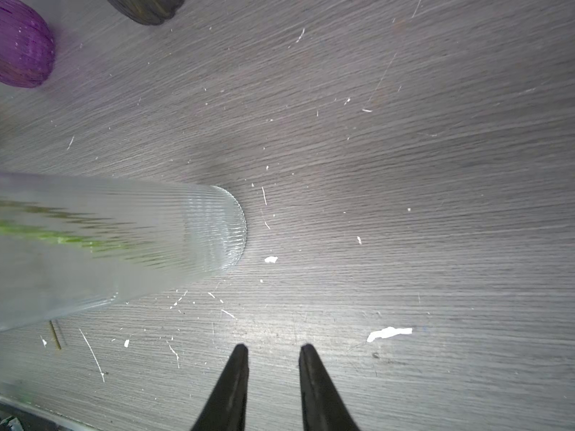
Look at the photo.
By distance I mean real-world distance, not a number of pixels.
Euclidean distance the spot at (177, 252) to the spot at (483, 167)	0.221 meters
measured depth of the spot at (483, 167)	0.170 meters
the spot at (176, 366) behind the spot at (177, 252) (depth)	0.107 meters
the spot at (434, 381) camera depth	0.182 meters
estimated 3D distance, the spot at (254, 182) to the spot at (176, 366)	0.220 meters
